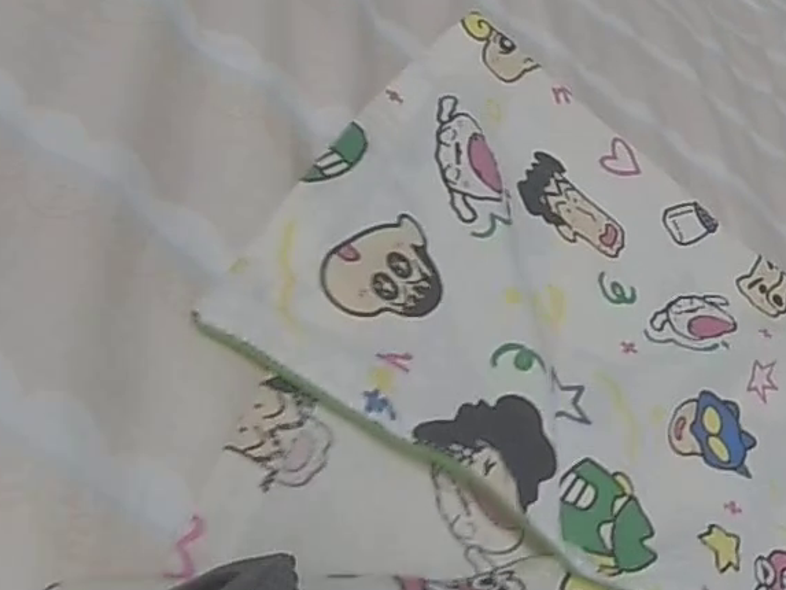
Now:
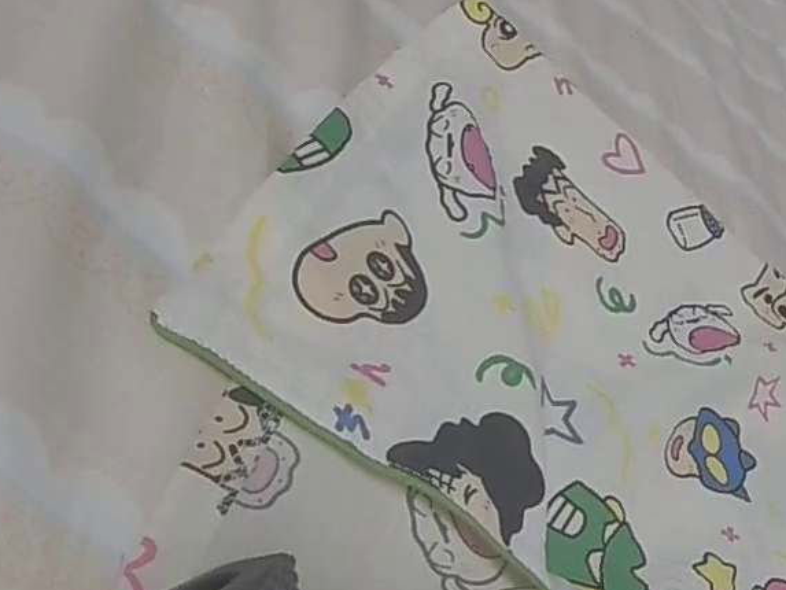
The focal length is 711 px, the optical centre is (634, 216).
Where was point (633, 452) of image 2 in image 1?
[638, 431]
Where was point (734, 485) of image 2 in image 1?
[736, 462]
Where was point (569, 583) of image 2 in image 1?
[583, 551]
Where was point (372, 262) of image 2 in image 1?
[391, 262]
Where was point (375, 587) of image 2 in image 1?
[405, 555]
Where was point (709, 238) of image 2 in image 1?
[704, 232]
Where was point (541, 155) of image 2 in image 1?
[542, 160]
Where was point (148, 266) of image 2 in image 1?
[188, 271]
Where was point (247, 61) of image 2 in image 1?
[268, 82]
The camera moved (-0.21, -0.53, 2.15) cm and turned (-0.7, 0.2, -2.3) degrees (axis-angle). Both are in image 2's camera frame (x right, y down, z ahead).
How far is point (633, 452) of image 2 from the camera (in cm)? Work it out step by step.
Match in image 1: (638, 431)
Lens distortion: small
With the camera's turn undone = (638, 431) rotated by (0.7, -0.2, 2.3) degrees = (627, 421)
Parallax in y = 421 − 452 = -31 px
Pixels from centre = 421 − 216 = 205 px
Depth = (focal length × move down − pixels from centre × move ahead) ÷ parallax = (711 × (-0.53) − 205 × 2.15) ÷ (-31) = (-376.83 − 440.75) ÷ (-31) = -817.58 ÷ (-31) = 26.4 cm
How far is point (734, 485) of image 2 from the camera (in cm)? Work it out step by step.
Match in image 1: (736, 462)
Lens distortion: too large to triangulate
Depth ≈ 29.7 cm
